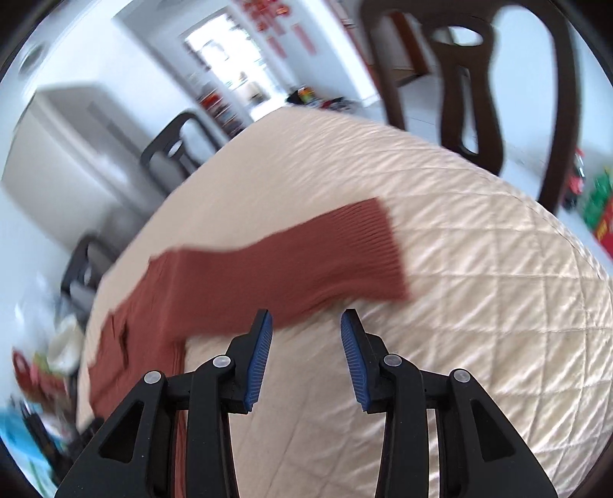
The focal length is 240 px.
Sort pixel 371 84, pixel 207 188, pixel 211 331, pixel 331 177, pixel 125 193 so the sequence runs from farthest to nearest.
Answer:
pixel 371 84
pixel 125 193
pixel 207 188
pixel 331 177
pixel 211 331

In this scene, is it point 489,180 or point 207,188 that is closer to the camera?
point 489,180

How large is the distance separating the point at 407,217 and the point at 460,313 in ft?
0.24

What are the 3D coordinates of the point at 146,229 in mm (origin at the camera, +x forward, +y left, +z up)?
(542, 438, 78)

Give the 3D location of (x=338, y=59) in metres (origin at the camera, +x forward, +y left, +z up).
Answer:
(1.517, -0.291, 1.746)

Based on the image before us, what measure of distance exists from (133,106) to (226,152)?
1.64m

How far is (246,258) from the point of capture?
0.19 m

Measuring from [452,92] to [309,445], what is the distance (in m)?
0.45

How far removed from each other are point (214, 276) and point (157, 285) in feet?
0.47

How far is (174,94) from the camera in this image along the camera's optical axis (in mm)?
1297

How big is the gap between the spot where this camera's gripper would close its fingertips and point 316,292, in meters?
0.02

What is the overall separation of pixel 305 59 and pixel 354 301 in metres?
2.79

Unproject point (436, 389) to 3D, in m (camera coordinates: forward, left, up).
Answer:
(0.064, -0.046, -0.046)

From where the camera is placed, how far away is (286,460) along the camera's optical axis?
0.306 ft

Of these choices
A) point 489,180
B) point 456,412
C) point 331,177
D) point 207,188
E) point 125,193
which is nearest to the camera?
point 456,412

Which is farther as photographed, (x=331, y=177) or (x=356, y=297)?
(x=331, y=177)

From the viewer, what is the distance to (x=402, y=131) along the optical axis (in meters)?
0.20

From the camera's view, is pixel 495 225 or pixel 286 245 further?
pixel 286 245

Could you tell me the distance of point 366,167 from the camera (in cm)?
19.1

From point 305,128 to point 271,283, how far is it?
24.9cm

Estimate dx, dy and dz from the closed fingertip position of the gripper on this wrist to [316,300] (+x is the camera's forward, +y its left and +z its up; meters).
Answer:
(0.009, -0.006, 0.011)

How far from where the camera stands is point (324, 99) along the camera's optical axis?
94.72 inches

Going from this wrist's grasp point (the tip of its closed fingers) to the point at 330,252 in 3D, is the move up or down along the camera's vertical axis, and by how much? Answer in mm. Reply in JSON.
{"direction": "up", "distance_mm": 40}

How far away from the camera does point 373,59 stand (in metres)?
0.32

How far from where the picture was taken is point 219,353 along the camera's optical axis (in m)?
0.16

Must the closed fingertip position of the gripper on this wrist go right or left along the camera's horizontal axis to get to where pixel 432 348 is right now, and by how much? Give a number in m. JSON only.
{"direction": "right", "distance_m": 0.060}

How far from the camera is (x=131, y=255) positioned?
49.0cm
